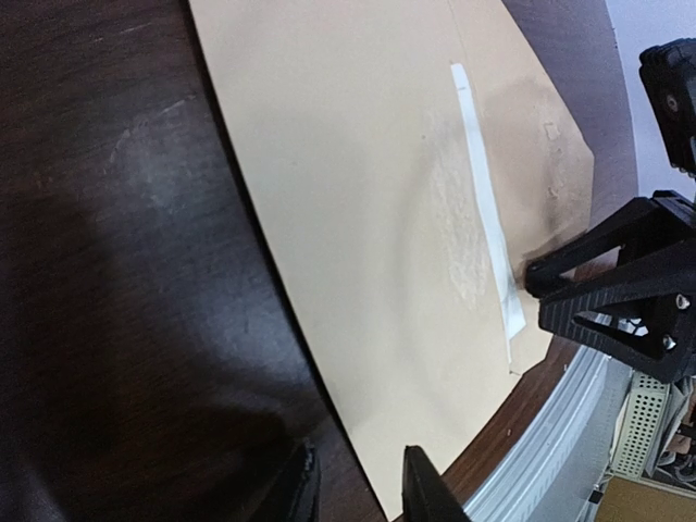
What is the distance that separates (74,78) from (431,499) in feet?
0.378

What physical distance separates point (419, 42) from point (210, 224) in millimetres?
96

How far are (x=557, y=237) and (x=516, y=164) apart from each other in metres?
0.071

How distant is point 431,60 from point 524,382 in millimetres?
180

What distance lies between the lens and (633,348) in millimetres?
130

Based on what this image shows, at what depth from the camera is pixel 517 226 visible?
16.6cm

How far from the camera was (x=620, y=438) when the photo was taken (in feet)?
1.983

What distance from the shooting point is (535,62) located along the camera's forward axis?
17.9 centimetres

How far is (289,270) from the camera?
91mm

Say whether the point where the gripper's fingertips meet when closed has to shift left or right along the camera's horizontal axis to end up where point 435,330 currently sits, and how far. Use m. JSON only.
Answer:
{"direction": "right", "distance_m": 0.027}

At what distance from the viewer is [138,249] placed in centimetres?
6.8

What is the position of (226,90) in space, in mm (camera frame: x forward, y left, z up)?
(75, 31, 42)

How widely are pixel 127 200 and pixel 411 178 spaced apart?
3.28 inches

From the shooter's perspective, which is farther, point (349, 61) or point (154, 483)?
point (349, 61)

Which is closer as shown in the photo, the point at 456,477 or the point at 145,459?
the point at 145,459

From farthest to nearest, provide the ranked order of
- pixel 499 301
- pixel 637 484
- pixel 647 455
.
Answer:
pixel 637 484
pixel 647 455
pixel 499 301

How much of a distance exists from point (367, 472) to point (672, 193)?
0.212 m

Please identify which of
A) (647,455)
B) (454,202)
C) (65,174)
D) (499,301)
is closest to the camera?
(65,174)

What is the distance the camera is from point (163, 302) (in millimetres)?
73

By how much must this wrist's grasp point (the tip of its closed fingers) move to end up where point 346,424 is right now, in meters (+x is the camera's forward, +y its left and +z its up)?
(0.016, 0.005, 0.005)

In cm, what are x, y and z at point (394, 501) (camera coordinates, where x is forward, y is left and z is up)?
(13.0, -1.5, -9.4)

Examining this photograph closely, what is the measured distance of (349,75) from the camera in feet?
0.315

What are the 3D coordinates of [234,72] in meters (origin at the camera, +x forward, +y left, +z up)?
(0.075, 0.030, 0.048)

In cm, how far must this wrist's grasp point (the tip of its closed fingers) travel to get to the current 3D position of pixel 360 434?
2.0

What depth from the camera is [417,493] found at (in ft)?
0.227

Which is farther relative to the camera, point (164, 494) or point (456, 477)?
point (456, 477)

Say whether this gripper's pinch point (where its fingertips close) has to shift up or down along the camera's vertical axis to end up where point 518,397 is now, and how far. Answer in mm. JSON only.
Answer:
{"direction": "down", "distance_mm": 21}
